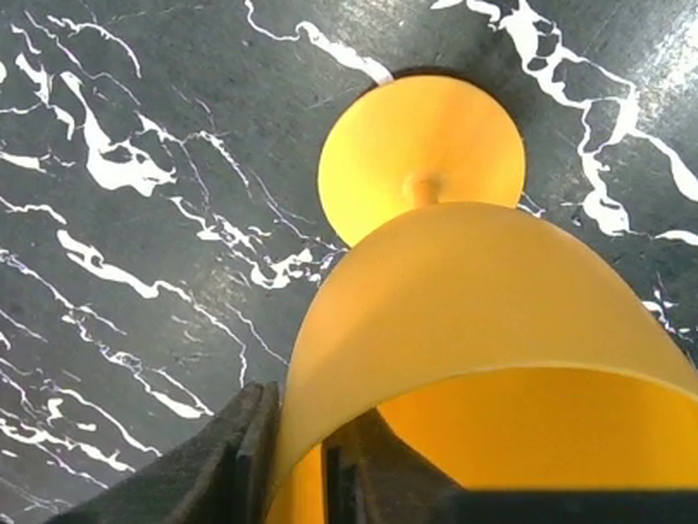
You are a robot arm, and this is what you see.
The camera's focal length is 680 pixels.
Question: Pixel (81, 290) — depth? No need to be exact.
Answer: 32 centimetres

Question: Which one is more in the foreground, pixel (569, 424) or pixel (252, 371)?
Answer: pixel (569, 424)

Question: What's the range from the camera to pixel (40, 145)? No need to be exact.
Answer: 29 centimetres

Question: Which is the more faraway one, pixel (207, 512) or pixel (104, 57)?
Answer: pixel (104, 57)

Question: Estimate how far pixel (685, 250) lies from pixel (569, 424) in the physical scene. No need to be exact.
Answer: 13 centimetres

